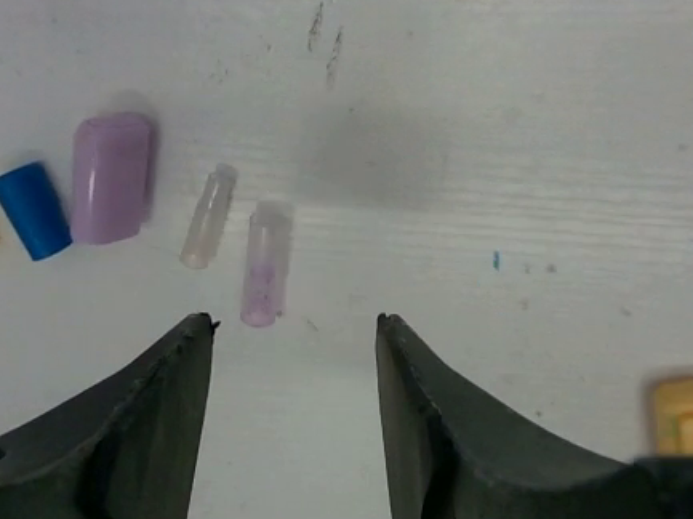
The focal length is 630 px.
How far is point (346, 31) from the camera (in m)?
0.189
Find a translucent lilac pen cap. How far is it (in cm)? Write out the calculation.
Location: (268, 261)
Opposite edges: (247, 262), (287, 266)
Apparent span = √((287 − 247)² + (266 − 262)²) = 40 px
True span ≈ 1.4 cm
Depth = focal length × true span / apparent span = 630 × 1.4 / 40 = 22.1 cm
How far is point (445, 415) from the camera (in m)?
0.085
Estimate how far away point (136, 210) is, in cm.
20.7
